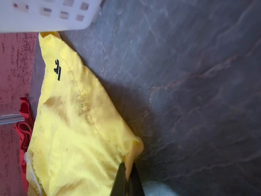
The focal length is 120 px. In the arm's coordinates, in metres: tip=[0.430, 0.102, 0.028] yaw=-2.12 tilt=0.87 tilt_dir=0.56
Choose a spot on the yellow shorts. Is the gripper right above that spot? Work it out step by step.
Yellow shorts: at (72, 145)
Spot straight below the gripper: (134, 162)
Gap right in the image ≈ -0.104 m
Gap up in the image ≈ -0.016 m, after correcting for the viewing angle (in raw pixels, the point is above the landing spot)
Image right, in the arm's axes = (cos(yaw), sin(yaw)) = (cos(-2.12), sin(-2.12)) = (-0.522, -0.853)
Image up, in the arm's axes = (-sin(yaw), cos(yaw)) = (0.853, -0.522)
Move = gap right × image right + gap up × image up = -0.104 × (-0.522, -0.853) + (-0.016) × (0.853, -0.522) = (0.041, 0.097) m
Target = tip + move = (0.430, 0.102) + (0.041, 0.097) = (0.471, 0.199) m
Distance to move = √(0.041² + 0.097²) = 0.105 m
Lined up (within 0.02 m)? 0.105 ≥ 0.02, so no
